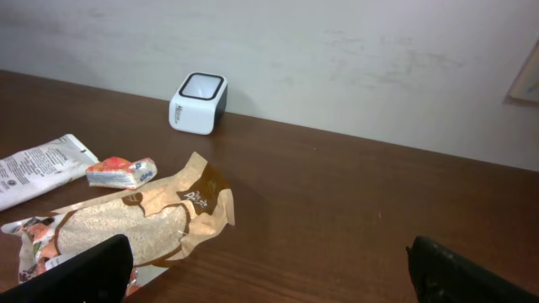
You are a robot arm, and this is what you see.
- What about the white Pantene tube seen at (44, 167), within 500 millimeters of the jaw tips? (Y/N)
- Y
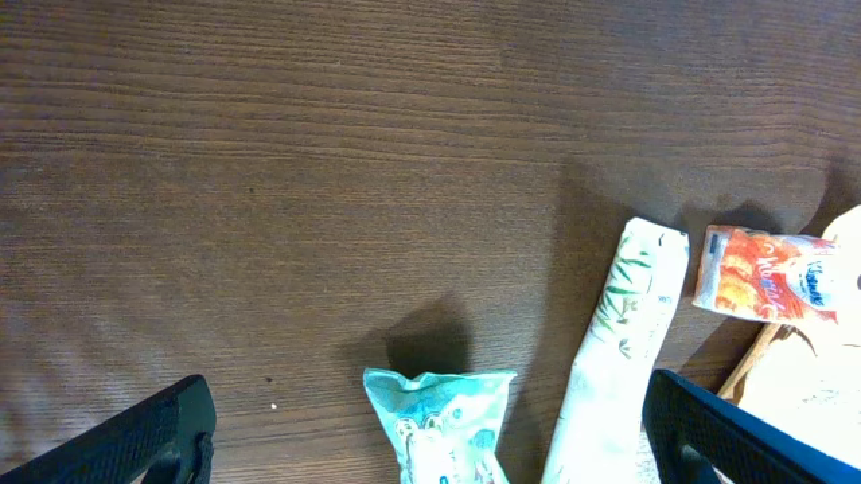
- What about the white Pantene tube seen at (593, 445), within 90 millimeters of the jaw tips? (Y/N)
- N
